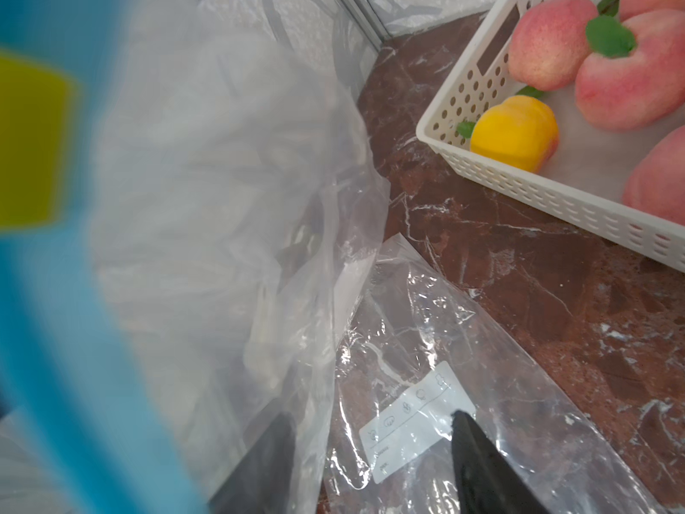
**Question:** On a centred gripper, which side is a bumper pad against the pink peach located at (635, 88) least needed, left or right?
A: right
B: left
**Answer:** B: left

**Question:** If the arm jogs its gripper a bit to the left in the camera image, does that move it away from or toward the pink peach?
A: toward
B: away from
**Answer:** B: away from

